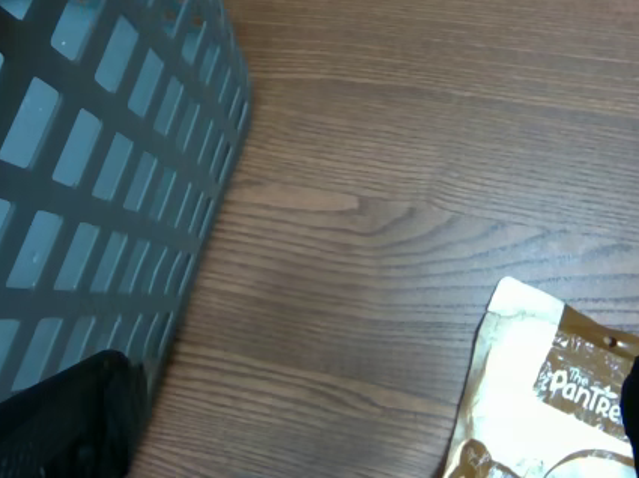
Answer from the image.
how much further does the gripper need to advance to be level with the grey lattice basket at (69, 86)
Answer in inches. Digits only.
3.7
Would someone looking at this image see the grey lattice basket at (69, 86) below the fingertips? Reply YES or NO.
NO
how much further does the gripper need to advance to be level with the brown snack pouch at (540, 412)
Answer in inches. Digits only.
5.8
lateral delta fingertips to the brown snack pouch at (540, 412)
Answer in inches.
4.3 right
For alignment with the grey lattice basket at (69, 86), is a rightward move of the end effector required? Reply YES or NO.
NO
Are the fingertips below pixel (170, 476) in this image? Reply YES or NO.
NO
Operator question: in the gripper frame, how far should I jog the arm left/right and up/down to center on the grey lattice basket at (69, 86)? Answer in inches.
4.0 left; 1.5 up
